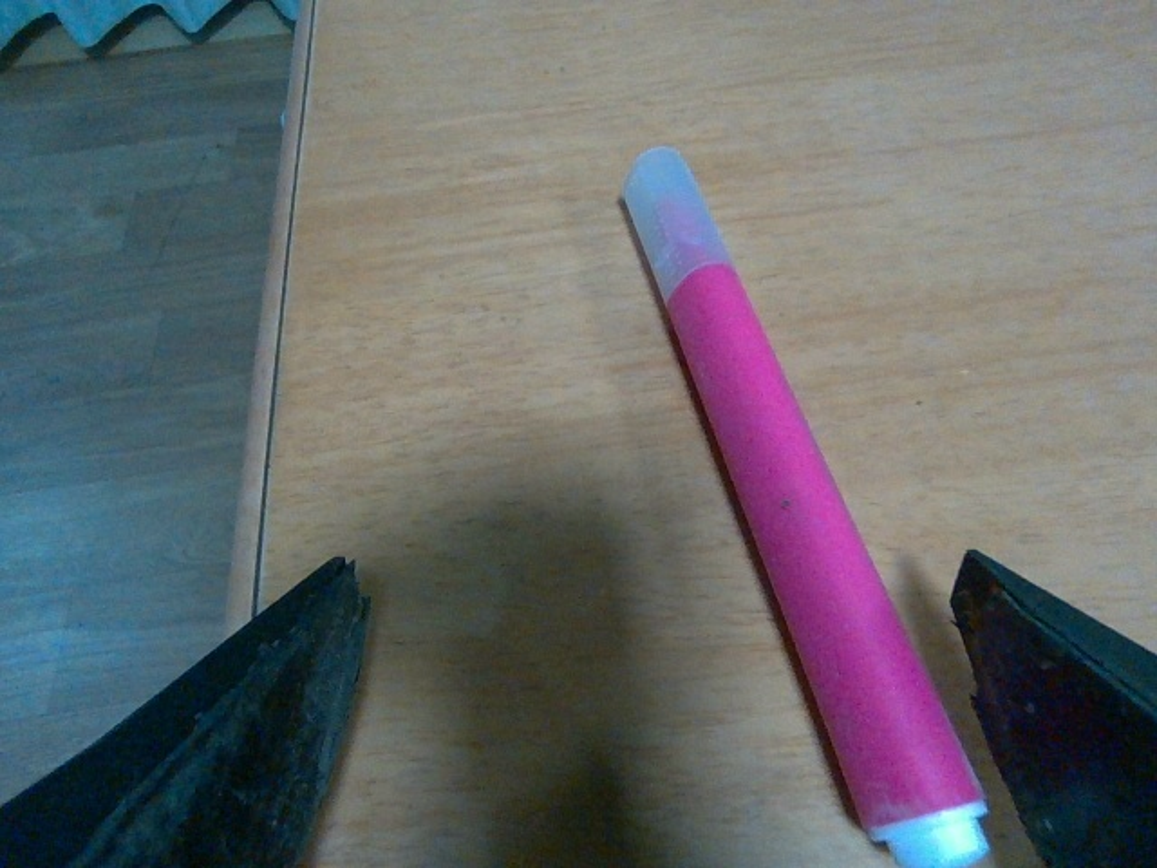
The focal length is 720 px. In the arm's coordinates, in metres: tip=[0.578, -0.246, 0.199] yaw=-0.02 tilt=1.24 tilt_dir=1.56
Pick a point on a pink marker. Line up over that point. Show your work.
Pink marker: at (787, 516)
Where the gripper would land: (636, 636)
Error right in the picture: about 0.023 m
Error up in the picture: about 0.012 m
Picture right, in the arm's axes = (cos(yaw), sin(yaw)) = (cos(-0.02), sin(-0.02)) = (1.000, -0.020)
Picture up, in the arm's axes = (-sin(yaw), cos(yaw)) = (0.020, 1.000)
Move = error right * picture right + error up * picture up = 0.023 * (1.000, -0.020) + 0.012 * (0.020, 1.000) = (0.023, 0.012) m
New position = tip + move = (0.578, -0.246) + (0.023, 0.012) = (0.601, -0.234) m
Distance to move = sqrt(0.023^2 + 0.012^2) = 0.026 m
Lined up before moving (within 0.02 m)? 0.026 >= 0.02, so no
